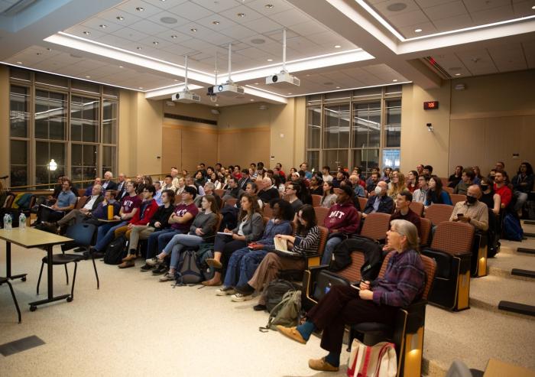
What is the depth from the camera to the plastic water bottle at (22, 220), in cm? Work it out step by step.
Edge pixels: (22, 212), (22, 228)
Actual size across the line of sight ≈ 20.3 cm
Size in pixels = 228 - 212 = 16 px
Focal length ≈ 390 px
Distance = focal length · actual size / size in pixels = 390 · 20.3 / 16 = 494.8 cm
